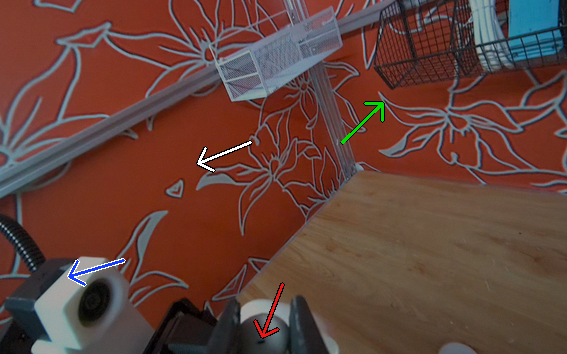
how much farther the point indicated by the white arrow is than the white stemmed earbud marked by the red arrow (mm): 525
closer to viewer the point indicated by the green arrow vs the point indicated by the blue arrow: point indicated by the blue arrow
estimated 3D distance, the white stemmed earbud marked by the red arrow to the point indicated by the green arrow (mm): 722
